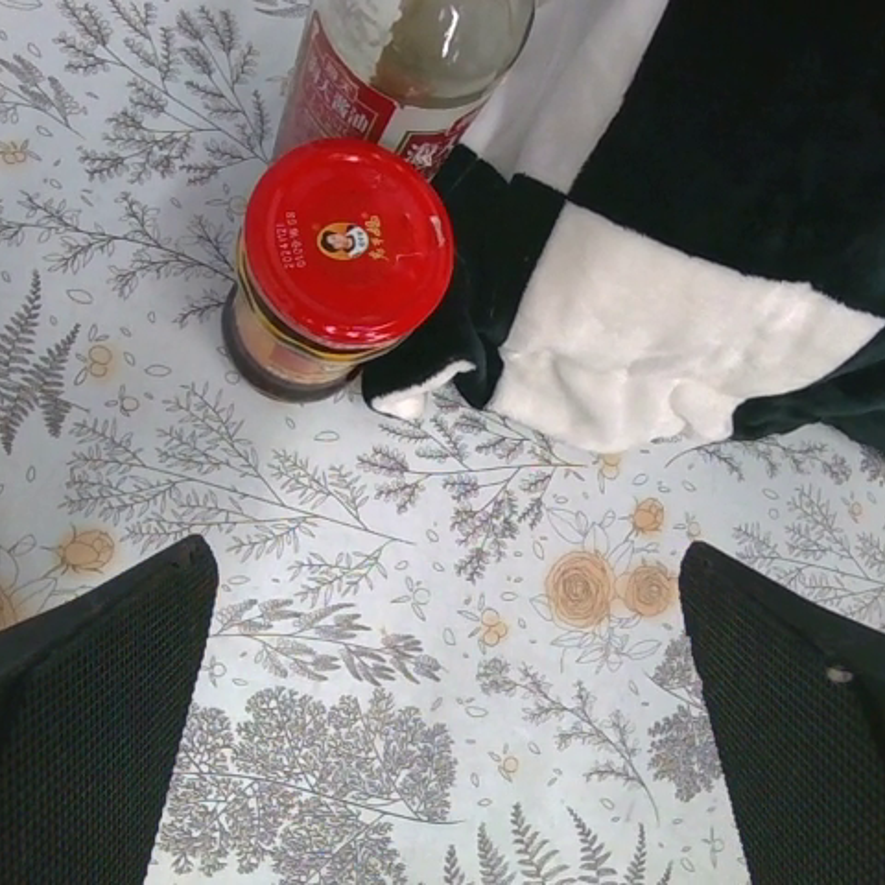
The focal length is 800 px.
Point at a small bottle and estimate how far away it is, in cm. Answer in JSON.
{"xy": [406, 59], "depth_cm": 22.5}
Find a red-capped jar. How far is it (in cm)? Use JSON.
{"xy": [345, 235], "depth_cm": 24.2}
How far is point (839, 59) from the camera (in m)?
0.28
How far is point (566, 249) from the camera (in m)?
0.32
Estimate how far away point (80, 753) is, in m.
0.09
